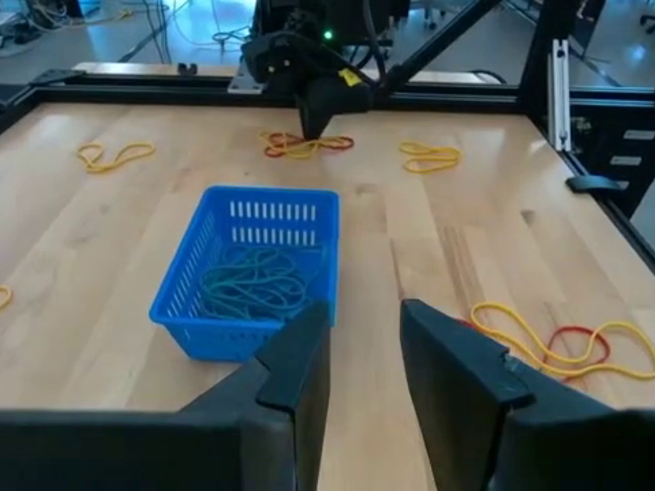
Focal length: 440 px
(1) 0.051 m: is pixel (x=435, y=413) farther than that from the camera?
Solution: Yes
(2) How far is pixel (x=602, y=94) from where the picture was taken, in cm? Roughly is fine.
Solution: Around 67 cm
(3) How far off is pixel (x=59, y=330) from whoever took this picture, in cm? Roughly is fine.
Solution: Around 32 cm
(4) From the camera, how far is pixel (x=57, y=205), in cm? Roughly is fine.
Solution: Around 45 cm
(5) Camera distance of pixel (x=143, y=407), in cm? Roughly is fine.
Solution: Around 28 cm
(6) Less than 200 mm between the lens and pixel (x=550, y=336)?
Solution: No
